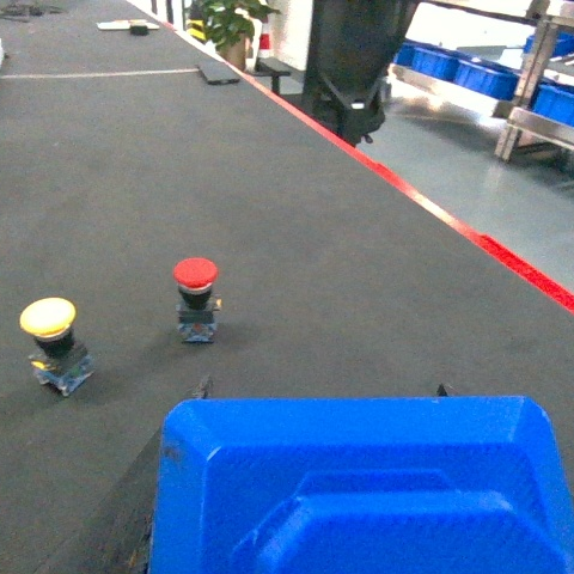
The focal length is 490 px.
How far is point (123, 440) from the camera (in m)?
0.377
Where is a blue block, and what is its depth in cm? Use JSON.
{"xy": [366, 492], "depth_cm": 6.5}
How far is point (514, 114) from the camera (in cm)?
286.1
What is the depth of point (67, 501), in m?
0.335
